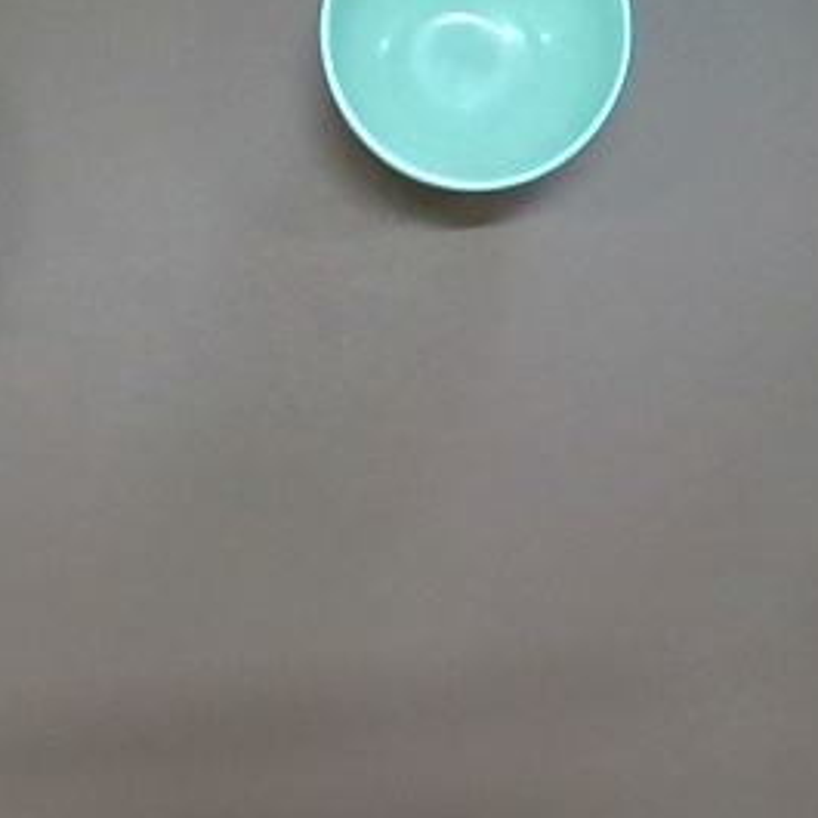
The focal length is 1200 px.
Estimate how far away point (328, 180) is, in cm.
56.9
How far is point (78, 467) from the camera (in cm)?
58.0
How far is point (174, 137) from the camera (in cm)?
56.8
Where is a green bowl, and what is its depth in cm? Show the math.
Position in the image: (476, 10)
Endpoints: (322, 30), (631, 30)
Size in the image = 631 - 322 = 309 px
True size ≈ 13.7 cm
Distance from the camera = focal length * true size / size in the image = 1200 * 13.7 / 309 = 53.2 cm
